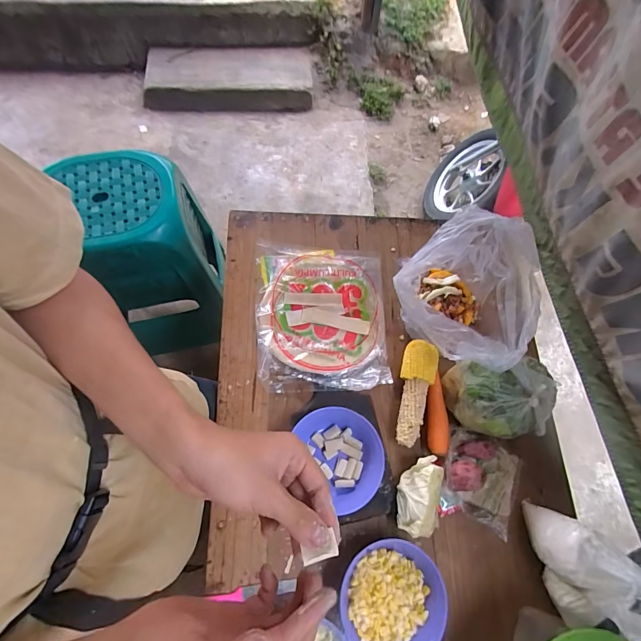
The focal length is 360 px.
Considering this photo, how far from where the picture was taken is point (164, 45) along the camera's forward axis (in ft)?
6.588

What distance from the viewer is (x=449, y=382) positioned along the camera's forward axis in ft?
2.117

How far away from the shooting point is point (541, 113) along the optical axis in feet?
3.332

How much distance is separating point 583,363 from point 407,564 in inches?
30.42

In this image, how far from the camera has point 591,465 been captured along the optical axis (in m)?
1.688

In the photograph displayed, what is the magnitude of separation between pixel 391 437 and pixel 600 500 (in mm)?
1669

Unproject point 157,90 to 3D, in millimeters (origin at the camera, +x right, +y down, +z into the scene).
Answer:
(-887, -1253, 1977)

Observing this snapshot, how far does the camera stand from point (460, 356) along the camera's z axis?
552 mm

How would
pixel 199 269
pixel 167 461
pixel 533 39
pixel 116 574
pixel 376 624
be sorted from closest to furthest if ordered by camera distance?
1. pixel 167 461
2. pixel 116 574
3. pixel 376 624
4. pixel 199 269
5. pixel 533 39

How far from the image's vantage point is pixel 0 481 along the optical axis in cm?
22.1

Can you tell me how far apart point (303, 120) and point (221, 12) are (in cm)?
69.5

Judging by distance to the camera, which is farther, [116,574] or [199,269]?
[199,269]

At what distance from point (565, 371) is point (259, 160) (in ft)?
6.244

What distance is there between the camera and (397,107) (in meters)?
2.245

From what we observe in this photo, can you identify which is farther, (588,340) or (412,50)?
(412,50)

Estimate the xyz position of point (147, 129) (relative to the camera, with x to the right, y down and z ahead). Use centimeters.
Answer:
(-93.1, -102.5, 195.3)

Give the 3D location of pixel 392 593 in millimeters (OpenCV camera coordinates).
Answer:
(106, 402, 535)

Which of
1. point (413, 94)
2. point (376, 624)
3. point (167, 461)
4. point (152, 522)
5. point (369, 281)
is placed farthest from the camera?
point (413, 94)

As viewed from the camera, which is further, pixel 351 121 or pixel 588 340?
pixel 351 121

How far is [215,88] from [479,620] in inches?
94.68

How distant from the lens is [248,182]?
1.821 meters

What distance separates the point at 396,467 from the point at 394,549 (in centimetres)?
11.8

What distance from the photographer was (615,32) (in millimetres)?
765
